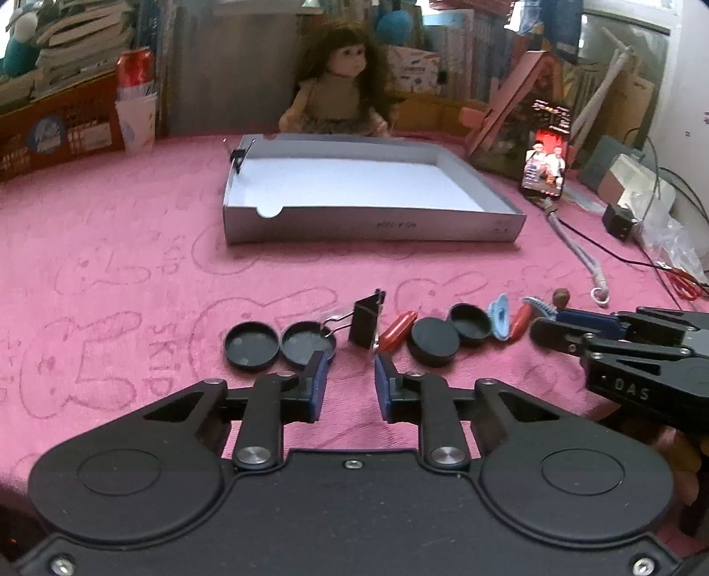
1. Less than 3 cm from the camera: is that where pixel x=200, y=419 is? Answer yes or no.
no
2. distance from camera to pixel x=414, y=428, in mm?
approx. 165 mm
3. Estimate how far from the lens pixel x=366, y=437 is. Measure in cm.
approx. 15.9 cm
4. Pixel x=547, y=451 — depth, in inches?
approx. 2.1 in
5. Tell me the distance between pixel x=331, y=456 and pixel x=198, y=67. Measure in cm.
approx. 64.1 cm
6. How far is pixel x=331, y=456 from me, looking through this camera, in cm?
approx. 6.1 cm
